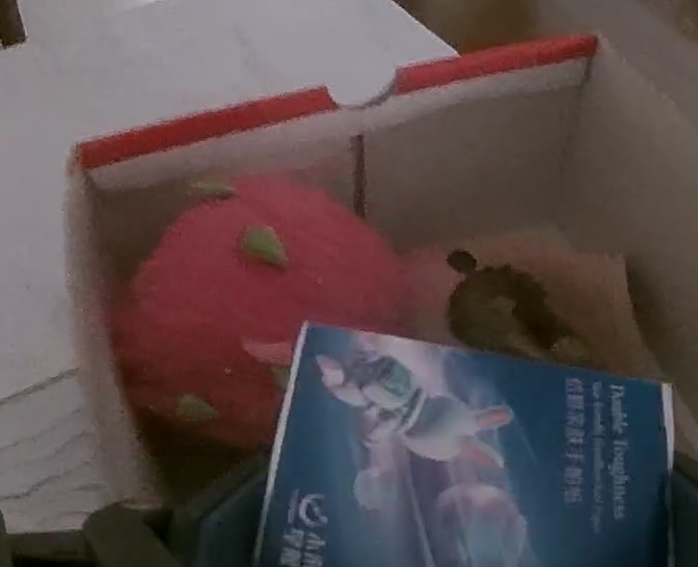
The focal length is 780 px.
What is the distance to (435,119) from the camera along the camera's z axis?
29.5 cm

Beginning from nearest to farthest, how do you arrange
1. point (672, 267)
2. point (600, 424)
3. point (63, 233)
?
point (600, 424), point (672, 267), point (63, 233)

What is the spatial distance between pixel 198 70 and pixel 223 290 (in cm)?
28.4

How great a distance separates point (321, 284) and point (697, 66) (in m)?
1.80

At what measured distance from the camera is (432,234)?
1.125 feet

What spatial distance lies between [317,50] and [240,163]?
223 millimetres

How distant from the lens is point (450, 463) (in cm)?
13.5

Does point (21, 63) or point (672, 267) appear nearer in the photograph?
point (672, 267)

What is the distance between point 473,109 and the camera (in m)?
0.30

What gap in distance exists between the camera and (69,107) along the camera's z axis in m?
0.45

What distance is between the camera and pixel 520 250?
0.32m

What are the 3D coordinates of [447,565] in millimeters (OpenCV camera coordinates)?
(15, 47, 124)

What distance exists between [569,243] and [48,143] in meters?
0.29

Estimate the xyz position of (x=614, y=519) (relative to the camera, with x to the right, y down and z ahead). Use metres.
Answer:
(0.046, 0.042, 0.127)

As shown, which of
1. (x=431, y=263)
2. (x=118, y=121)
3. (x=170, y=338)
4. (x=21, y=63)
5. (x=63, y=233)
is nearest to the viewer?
(x=170, y=338)

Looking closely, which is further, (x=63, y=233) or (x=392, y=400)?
(x=63, y=233)

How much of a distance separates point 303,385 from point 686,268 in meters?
0.19

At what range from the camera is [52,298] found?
352mm

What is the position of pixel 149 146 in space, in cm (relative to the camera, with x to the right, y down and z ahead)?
(-6.9, -4.6, 25.9)

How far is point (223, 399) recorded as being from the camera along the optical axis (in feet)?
0.71

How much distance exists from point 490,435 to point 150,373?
0.12 metres

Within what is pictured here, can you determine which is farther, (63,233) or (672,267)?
(63,233)

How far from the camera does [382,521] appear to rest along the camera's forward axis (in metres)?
0.13
